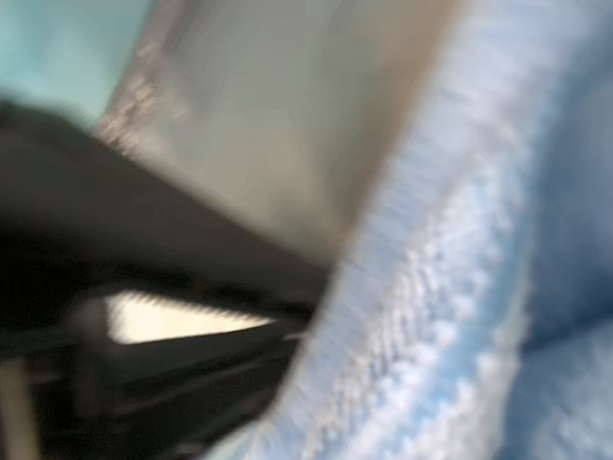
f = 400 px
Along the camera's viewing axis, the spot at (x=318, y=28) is 0.12 metres out.
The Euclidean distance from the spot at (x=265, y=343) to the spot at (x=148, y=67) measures 0.11 metres.
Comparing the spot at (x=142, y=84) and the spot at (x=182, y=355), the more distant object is the spot at (x=142, y=84).
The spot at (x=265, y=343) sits 0.08 metres from the camera.
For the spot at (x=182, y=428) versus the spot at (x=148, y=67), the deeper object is the spot at (x=148, y=67).
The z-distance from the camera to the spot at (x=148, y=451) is 0.06 metres.
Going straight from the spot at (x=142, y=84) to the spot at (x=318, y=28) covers 0.07 metres.
